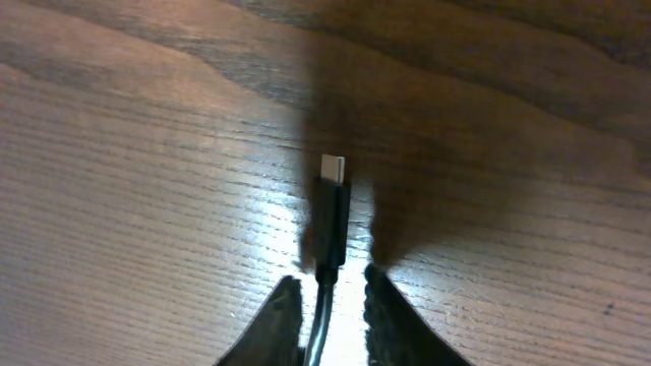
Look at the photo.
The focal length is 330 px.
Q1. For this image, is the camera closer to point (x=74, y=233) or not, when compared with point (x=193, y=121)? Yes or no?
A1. no

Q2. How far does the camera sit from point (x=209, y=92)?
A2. 0.089 m, roughly.

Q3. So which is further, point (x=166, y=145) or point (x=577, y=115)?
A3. point (x=166, y=145)

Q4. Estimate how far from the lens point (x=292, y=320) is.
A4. Point (x=292, y=320) sits about 0.090 m away.

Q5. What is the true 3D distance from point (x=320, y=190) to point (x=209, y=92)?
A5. Roughly 0.041 m in a straight line.

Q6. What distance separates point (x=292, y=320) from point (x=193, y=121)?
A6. 0.062 m or so.

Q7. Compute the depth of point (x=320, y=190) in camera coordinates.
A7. 0.093 m.

